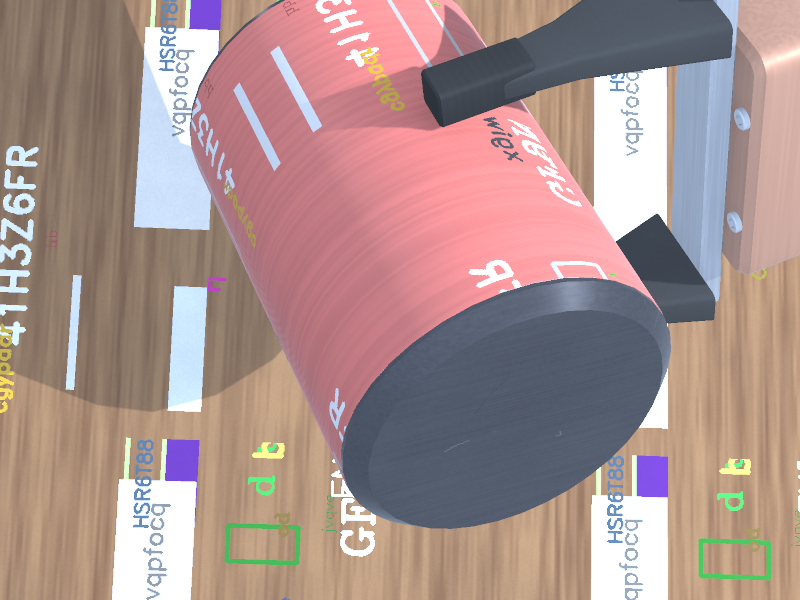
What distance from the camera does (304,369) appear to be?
37.4cm

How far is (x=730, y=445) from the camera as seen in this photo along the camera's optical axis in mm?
759

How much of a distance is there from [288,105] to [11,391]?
0.391 metres

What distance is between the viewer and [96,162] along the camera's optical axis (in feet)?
2.518

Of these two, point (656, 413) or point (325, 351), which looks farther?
point (656, 413)

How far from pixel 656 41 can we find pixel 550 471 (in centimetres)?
9.4

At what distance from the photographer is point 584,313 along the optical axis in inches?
13.81

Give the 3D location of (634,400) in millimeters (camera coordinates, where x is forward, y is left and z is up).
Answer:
(380, -49, -21)

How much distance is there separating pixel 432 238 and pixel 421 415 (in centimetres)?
3.5

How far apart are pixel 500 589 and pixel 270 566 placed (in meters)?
0.095

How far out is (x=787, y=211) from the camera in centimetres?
41.9

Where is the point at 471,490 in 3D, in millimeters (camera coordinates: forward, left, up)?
(381, -15, -40)

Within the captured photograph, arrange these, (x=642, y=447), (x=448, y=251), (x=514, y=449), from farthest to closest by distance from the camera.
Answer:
1. (x=642, y=447)
2. (x=514, y=449)
3. (x=448, y=251)

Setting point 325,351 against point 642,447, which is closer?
point 325,351

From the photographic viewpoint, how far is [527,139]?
0.384 meters

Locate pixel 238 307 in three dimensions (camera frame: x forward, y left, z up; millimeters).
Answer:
(759, 68, -3)

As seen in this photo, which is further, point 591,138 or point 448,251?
point 591,138

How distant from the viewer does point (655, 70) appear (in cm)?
79.0

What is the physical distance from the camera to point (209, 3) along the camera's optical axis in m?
0.784

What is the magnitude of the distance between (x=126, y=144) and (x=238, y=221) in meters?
0.382

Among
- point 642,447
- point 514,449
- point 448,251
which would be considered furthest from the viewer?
point 642,447

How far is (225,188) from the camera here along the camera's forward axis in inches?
15.92
